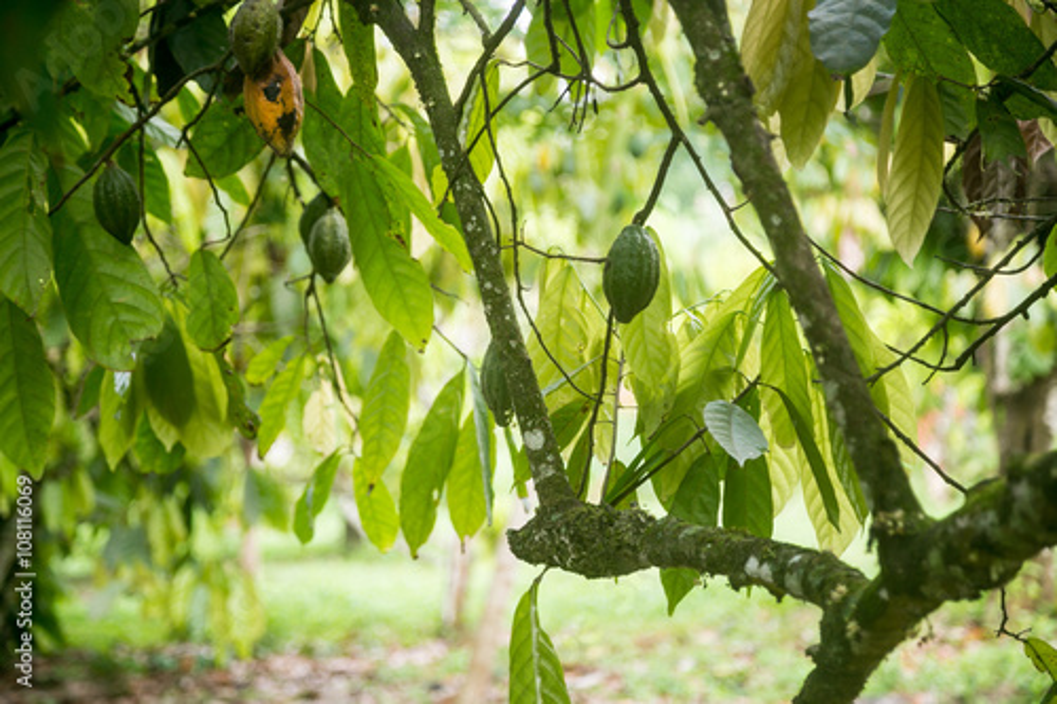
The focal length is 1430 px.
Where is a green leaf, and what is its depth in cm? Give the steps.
Pixel: (654, 354)
Opposite edges: (650, 434), (654, 233)
Size in pixels = √((654 - 650)² + (434 - 233)²) = 201 px
True size ≈ 27.5 cm
Depth = focal length × true size / size in pixels = 1430 × 27.5 / 201 = 195.6 cm
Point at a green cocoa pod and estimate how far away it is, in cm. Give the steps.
Pixel: (631, 273)
Opposite edges: (624, 322), (637, 225)
Size in pixels = √((637 - 624)² + (322 - 225)²) = 98 px
True size ≈ 12.9 cm
Depth = focal length × true size / size in pixels = 1430 × 12.9 / 98 = 188.2 cm
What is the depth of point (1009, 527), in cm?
134.7
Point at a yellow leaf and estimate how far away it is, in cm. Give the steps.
Pixel: (916, 168)
Opposite edges: (905, 261), (926, 79)
Size in pixels = √((926 - 905)² + (261 - 79)²) = 183 px
True size ≈ 25.5 cm
Depth = focal length × true size / size in pixels = 1430 × 25.5 / 183 = 199.3 cm
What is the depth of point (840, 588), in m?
1.476
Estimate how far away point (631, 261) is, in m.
1.866
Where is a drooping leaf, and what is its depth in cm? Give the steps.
Pixel: (102, 286)
Opposite edges: (68, 172), (134, 366)
Size in pixels = √((134 - 68)² + (366 - 172)²) = 205 px
True size ≈ 28.7 cm
Depth = focal length × true size / size in pixels = 1430 × 28.7 / 205 = 200.2 cm
